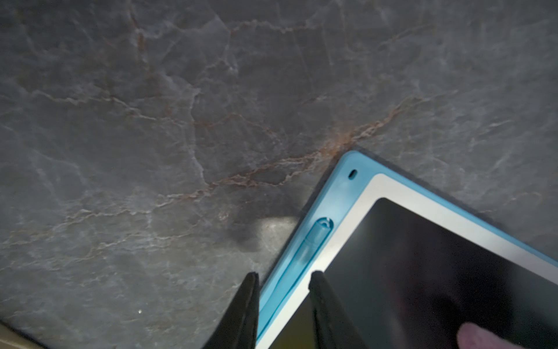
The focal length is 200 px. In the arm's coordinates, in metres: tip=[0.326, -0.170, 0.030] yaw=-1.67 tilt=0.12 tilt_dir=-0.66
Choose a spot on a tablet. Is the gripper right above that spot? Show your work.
Tablet: at (392, 235)
Going straight down, the gripper lands at: (278, 267)
Error right in the picture ≈ 0.056 m
Error up in the picture ≈ 0.019 m
Picture right, in the arm's axes = (cos(yaw), sin(yaw)) = (cos(-1.67), sin(-1.67)) = (-0.099, -0.995)
Picture up, in the arm's axes = (-sin(yaw), cos(yaw)) = (0.995, -0.099)
Move = error right × picture right + error up × picture up = 0.056 × (-0.099, -0.995) + 0.019 × (0.995, -0.099) = (0.013, -0.058) m
Goal = tip + move = (0.326, -0.170) + (0.013, -0.058) = (0.339, -0.228) m
Length of the move = √(0.013² + (-0.058)²) = 0.059 m
Lined up (within 0.02 m)? 0.059 ≥ 0.02, so no
